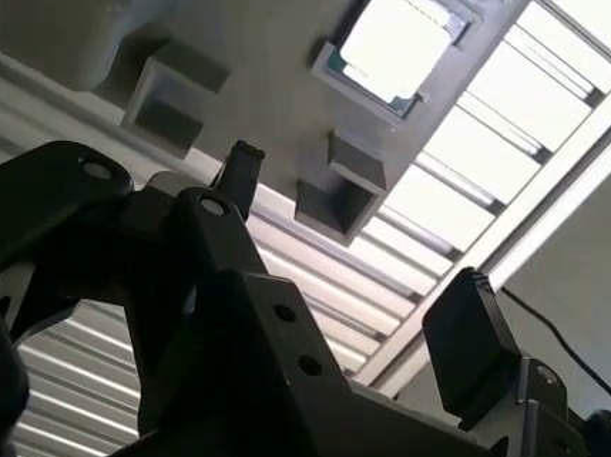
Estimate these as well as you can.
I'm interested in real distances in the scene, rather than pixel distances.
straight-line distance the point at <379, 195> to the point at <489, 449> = 192 millimetres
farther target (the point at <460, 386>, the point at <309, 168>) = the point at <309, 168>
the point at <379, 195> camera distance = 279 millimetres
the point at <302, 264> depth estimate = 355 millimetres
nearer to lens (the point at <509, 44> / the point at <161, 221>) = the point at <161, 221>
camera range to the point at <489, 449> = 95 millimetres
